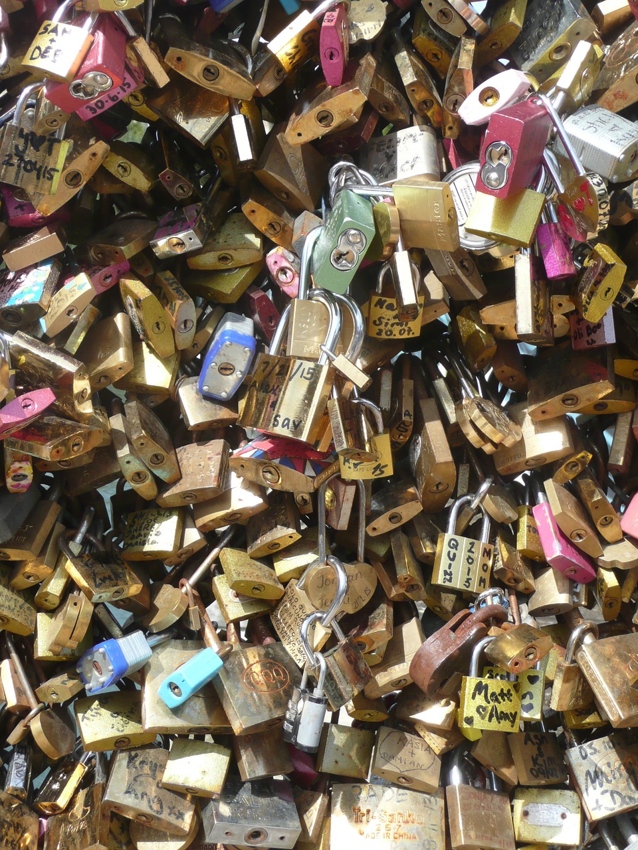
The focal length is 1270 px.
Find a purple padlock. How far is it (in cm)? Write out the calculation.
Pixel: (555, 246)
Endpoints: (545, 202), (562, 279)
Size in pixels = √((562 - 545)² + (279 - 202)²) = 79 px
Actual size ≈ 3.9 cm
Distance = focal length · actual size / size in pixels = 1270 · 3.9 / 79 = 62.7 cm
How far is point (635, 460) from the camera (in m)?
0.733
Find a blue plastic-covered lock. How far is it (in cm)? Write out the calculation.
Pixel: (228, 357)
Endpoints: (212, 398), (242, 316)
Size in pixels = √((242 - 212)² + (398 - 316)²) = 87 px
Actual size ≈ 4.7 cm
Distance = focal length · actual size / size in pixels = 1270 · 4.7 / 87 = 68.6 cm
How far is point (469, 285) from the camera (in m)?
0.661
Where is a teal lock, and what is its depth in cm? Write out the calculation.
Pixel: (343, 242)
Endpoints: (327, 289), (358, 196)
Size in pixels = √((358 - 327)² + (289 - 196)²) = 98 px
Actual size ≈ 4.8 cm
Distance = focal length · actual size / size in pixels = 1270 · 4.8 / 98 = 62.2 cm
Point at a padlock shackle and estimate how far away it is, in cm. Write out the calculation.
Pixel: (561, 132)
Endpoints: (538, 91), (585, 175)
Size in pixels = √((585 - 538)² + (175 - 91)²) = 96 px
Actual size ≈ 4.5 cm
Distance = focal length · actual size / size in pixels = 1270 · 4.5 / 96 = 59.5 cm
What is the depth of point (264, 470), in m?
0.652
